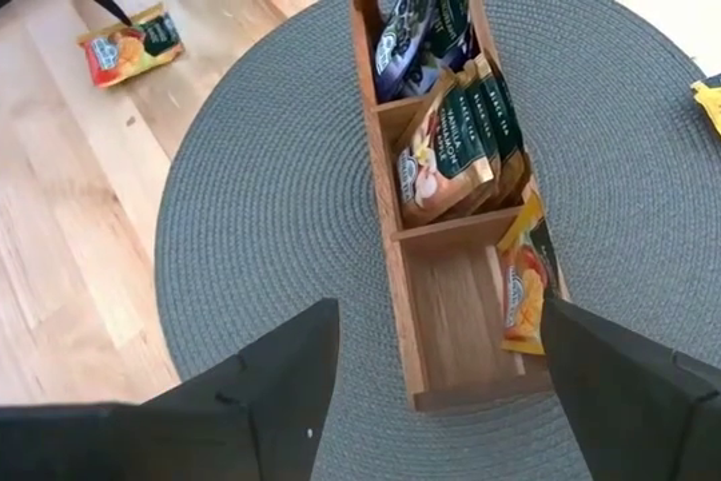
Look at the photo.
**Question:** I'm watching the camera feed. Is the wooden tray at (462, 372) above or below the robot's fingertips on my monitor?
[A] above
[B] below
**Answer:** [B]

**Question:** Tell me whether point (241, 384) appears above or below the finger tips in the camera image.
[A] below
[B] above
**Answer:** [A]

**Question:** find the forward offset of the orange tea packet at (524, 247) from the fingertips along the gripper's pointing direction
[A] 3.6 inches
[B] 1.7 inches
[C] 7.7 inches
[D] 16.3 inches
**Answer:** [A]

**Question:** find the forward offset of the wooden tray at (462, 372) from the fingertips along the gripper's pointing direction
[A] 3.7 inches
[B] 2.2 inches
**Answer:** [A]

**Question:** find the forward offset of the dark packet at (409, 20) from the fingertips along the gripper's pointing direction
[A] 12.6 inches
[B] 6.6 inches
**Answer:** [B]

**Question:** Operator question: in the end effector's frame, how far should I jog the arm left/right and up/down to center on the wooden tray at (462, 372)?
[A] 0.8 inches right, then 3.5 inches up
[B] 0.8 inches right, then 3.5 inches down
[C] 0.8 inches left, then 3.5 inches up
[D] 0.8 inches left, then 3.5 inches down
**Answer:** [B]

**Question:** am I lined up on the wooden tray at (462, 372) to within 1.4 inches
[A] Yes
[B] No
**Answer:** [B]

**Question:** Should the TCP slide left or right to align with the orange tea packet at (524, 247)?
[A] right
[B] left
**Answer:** [A]

